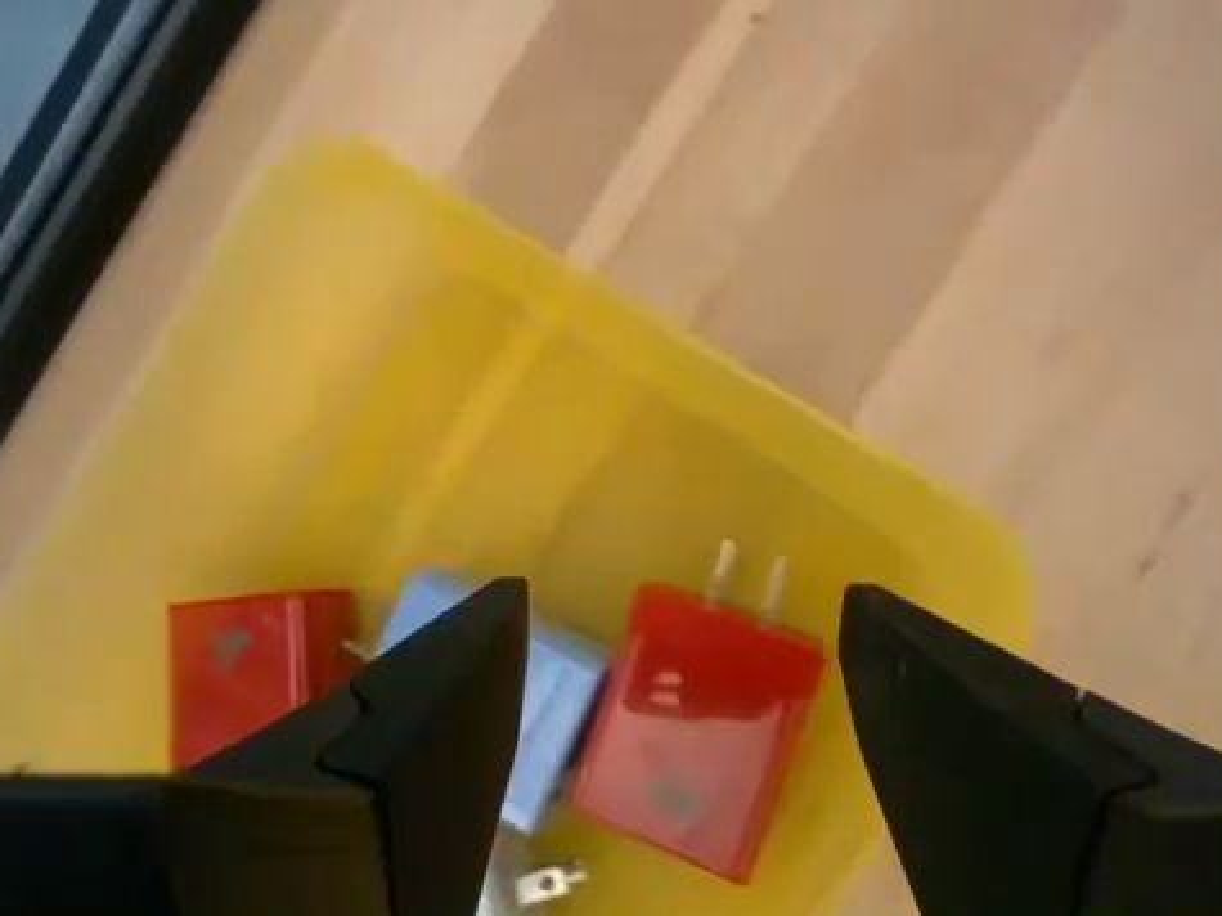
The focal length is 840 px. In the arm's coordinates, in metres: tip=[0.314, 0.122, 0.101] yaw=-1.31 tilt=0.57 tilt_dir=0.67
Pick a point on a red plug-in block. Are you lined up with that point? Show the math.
Red plug-in block: at (693, 729)
Where the gripper would land: (743, 616)
Offset right in the image ≈ -0.012 m
Offset up in the image ≈ -0.025 m
Image right, in the arm's axes = (cos(yaw), sin(yaw)) = (cos(-1.31), sin(-1.31)) = (0.258, -0.966)
Image up, in the arm's axes = (-sin(yaw), cos(yaw)) = (0.966, 0.258)
Move = offset right * image right + offset up * image up = -0.012 * (0.258, -0.966) + (-0.025) * (0.966, 0.258) = (-0.027, 0.005) m
Goal = tip + move = (0.314, 0.122) + (-0.027, 0.005) = (0.287, 0.127) m
Distance to move = sqrt((-0.027)^2 + 0.005^2) = 0.027 m
Lined up (within 0.02 m)? 0.027 >= 0.02, so no
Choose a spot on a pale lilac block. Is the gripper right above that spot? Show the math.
Pale lilac block: at (544, 721)
Where the gripper would land: (743, 616)
Offset right in the image ≈ -0.047 m
Offset up in the image ≈ -0.025 m
Image right, in the arm's axes = (cos(yaw), sin(yaw)) = (cos(-1.31), sin(-1.31)) = (0.258, -0.966)
Image up, in the arm's axes = (-sin(yaw), cos(yaw)) = (0.966, 0.258)
Move = offset right * image right + offset up * image up = -0.047 * (0.258, -0.966) + (-0.025) * (0.966, 0.258) = (-0.036, 0.039) m
Goal = tip + move = (0.314, 0.122) + (-0.036, 0.039) = (0.278, 0.161) m
Distance to move = sqrt((-0.036)^2 + 0.039^2) = 0.053 m
Lined up (within 0.02 m)? 0.053 >= 0.02, so no
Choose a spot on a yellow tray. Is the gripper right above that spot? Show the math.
Yellow tray: at (806, 490)
Where the gripper would land: (743, 616)
Offset right in the image ≈ 0.015 m
Offset up in the image ≈ 0.031 m
Image right, in the arm's axes = (cos(yaw), sin(yaw)) = (cos(-1.31), sin(-1.31)) = (0.258, -0.966)
Image up, in the arm's axes = (-sin(yaw), cos(yaw)) = (0.966, 0.258)
Move = offset right * image right + offset up * image up = 0.015 * (0.258, -0.966) + 0.031 * (0.966, 0.258) = (0.034, -0.006) m
Goal = tip + move = (0.314, 0.122) + (0.034, -0.006) = (0.348, 0.116) m
Distance to move = sqrt(0.034^2 + (-0.006)^2) = 0.035 m
Lined up (within 0.02 m)? 0.035 >= 0.02, so no
